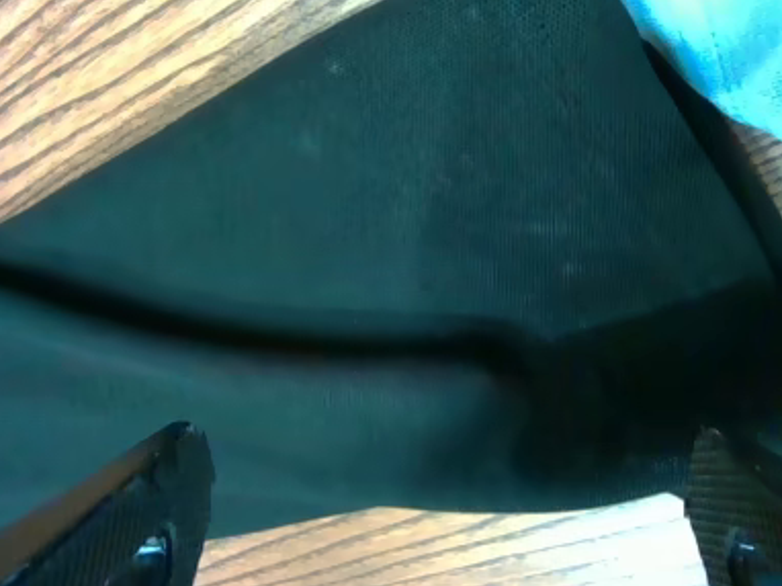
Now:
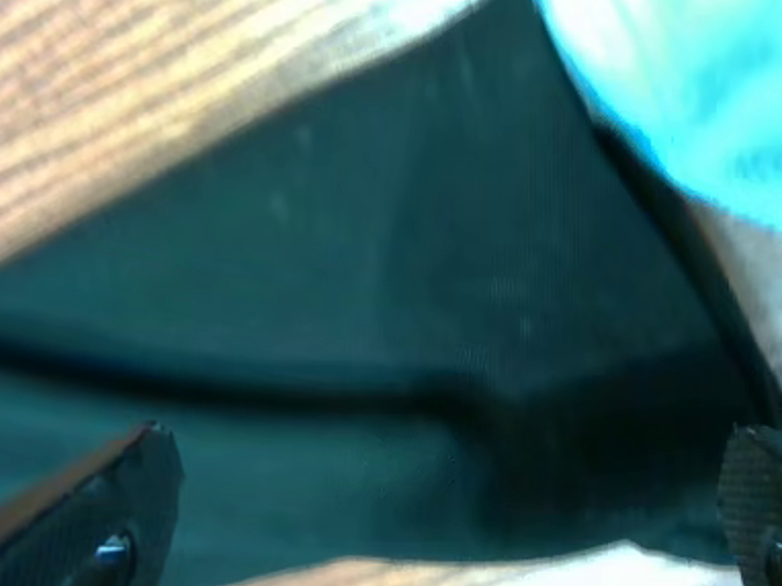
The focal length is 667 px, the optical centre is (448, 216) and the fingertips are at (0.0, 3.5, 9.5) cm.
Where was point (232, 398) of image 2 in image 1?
[261, 346]
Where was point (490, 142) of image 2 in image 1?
[528, 67]
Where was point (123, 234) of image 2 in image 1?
[147, 183]
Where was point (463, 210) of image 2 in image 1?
[500, 141]
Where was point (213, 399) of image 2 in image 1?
[242, 347]
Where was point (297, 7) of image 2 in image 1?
out of view
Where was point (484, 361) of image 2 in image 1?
[522, 305]
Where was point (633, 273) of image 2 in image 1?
[680, 208]
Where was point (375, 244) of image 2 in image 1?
[406, 182]
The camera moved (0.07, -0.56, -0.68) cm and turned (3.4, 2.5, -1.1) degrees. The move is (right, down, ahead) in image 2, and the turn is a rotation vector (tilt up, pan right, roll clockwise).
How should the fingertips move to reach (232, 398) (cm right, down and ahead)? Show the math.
Same point in image 1: (261, 346)
Lens distortion: small
Corrected for the turn = (261, 346) rotated by (-3.4, -2.5, 1.1) degrees = (224, 386)
Shift in y = 386 − 398 = -12 px
Pixels from centre = 386 − 216 = 170 px
Depth = (focal length × move down − pixels from centre × move ahead) / shift = (667 × (-0.56) − 170 × (-0.68)) / (-12) = (-373.52 − (-115.6)) / (-12) = -257.92 / (-12) = 21.5 cm
Right of the camera = (x − centre x) × depth / focal length = (232 − 448) × 21.5 / 667 = -7.0 cm
Down from the camera = (y − centre y) × depth / focal length = (398 − 216) × 21.5 / 667 = 5.9 cm
Offset = (right, down, depth) − fingertips = (-7.0, 5.9, 21.5) − (0.0, 3.5, 9.5) = (-7.0, 2.4, 12.0) cm
Between the fingers? no
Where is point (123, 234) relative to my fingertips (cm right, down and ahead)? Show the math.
Same point in image 1: (147, 183)
Lens distortion: small
Corrected for the turn = (147, 183) rotated by (-3.4, -2.5, 1.1) degrees = (112, 216)
Shift in y = 216 − 234 = -18 px
Pixels from centre = 216 − 216 = 0 px
Depth = (focal length × move down − pixels from centre × move ahead) / shift = (667 × (-0.56) − 0 × (-0.68)) / (-18) = (-373.52 − 0) / (-18) = -373.52 / (-18) = 20.8 cm
Right of the camera = (x − centre x) × depth / focal length = (123 − 448) × 20.8 / 667 = -10.1 cm
Down from the camera = (y − centre y) × depth / focal length = (234 − 216) × 20.8 / 667 = 0.6 cm
Offset = (right, down, depth) − fingertips = (-10.1, 0.6, 20.8) − (0.0, 3.5, 9.5) = (-10.1, -2.9, 11.3) cm
Between the fingers? no
